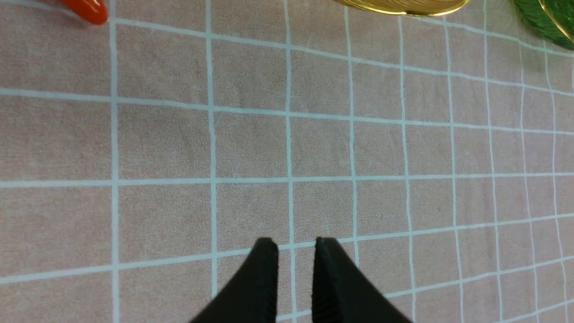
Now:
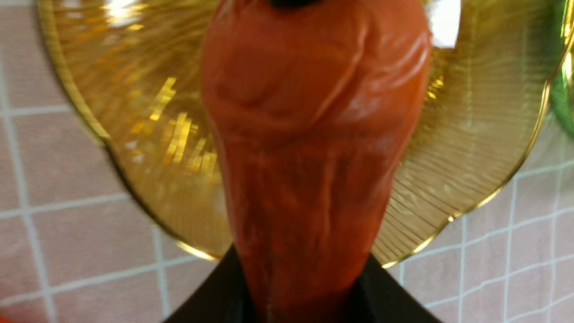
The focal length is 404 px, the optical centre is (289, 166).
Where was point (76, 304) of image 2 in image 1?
out of view
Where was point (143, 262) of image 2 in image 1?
out of view
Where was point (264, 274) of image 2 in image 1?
moved
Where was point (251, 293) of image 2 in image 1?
on the gripper
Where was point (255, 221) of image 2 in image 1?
moved
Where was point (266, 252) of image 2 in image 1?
moved
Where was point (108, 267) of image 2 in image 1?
out of view
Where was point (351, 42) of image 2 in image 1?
out of view
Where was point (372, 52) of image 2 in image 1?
out of view
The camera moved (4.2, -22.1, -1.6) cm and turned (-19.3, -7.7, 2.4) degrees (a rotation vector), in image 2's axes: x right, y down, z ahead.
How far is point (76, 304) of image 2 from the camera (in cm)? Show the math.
Match in image 1: out of view, so can't triangulate
Depth: about 18.8 cm
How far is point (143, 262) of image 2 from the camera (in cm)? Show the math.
Match in image 1: out of view, so can't triangulate
Depth: about 19.5 cm
